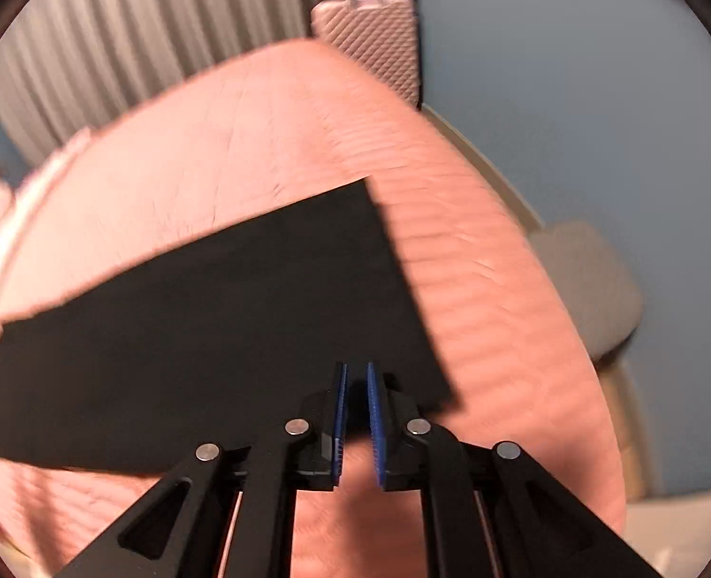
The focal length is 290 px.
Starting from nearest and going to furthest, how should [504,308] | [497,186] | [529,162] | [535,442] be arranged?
[535,442], [504,308], [529,162], [497,186]

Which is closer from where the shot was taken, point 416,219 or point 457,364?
point 457,364

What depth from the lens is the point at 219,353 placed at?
170 millimetres

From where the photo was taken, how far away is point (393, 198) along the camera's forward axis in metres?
0.237

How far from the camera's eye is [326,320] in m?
0.176

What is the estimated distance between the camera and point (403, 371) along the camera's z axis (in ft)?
0.513

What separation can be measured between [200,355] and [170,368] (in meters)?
0.027

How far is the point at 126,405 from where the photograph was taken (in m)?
0.153

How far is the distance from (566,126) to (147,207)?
846 mm

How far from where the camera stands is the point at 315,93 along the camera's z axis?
40.5 centimetres

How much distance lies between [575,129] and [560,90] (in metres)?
0.104

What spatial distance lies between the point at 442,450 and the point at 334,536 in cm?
10.1

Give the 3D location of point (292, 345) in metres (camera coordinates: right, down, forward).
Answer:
(-0.037, 0.033, 0.169)

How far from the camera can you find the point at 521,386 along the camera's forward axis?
14.6 centimetres

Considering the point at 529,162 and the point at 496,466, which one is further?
the point at 529,162

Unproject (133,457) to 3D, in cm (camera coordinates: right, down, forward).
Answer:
(-15.4, 11.6, 13.3)

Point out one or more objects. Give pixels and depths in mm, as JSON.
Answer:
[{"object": "pants", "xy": [214, 328], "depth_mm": 180}, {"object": "grey chair", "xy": [585, 284], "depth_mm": 433}]

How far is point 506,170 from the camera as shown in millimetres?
815
